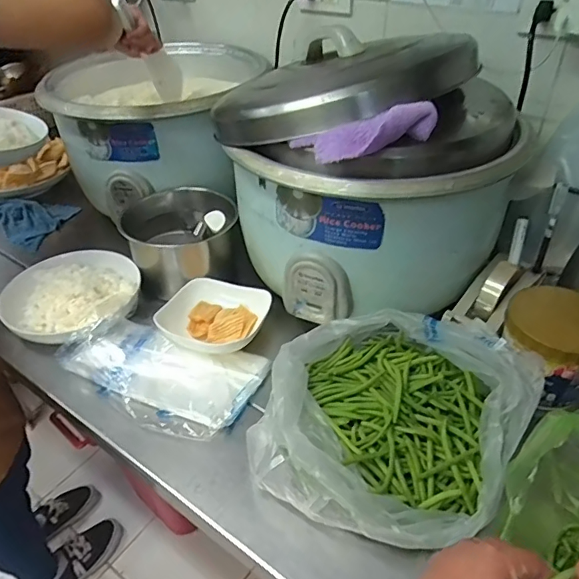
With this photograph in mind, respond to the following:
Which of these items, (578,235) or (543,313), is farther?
(578,235)

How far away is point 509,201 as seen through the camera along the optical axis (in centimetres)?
65.9

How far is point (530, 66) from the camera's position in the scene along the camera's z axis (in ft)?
2.39

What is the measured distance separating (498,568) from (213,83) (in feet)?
3.36

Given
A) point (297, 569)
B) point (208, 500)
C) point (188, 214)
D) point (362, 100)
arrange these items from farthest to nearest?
point (188, 214)
point (362, 100)
point (208, 500)
point (297, 569)

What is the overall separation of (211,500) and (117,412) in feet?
0.57

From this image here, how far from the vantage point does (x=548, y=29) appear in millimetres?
727

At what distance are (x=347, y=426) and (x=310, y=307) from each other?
0.19 meters

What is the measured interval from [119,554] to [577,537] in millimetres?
1133

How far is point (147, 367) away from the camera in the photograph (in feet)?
2.22

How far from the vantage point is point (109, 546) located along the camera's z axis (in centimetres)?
123.7

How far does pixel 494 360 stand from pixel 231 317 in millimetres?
365

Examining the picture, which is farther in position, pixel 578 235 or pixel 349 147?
pixel 578 235

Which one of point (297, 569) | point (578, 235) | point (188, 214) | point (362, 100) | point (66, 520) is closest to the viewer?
point (297, 569)

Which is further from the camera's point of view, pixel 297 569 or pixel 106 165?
pixel 106 165

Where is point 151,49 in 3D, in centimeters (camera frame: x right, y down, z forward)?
(-24.7, -42.9, 85.6)

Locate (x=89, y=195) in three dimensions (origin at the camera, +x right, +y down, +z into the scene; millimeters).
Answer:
(-407, -190, 972)

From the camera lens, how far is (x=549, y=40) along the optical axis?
69.3cm

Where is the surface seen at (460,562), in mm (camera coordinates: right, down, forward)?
(112, 178, 312)

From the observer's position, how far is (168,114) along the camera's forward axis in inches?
31.83

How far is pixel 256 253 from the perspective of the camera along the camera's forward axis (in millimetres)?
754

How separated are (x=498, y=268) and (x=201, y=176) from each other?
52.8cm

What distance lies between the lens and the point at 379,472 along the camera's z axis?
0.50m
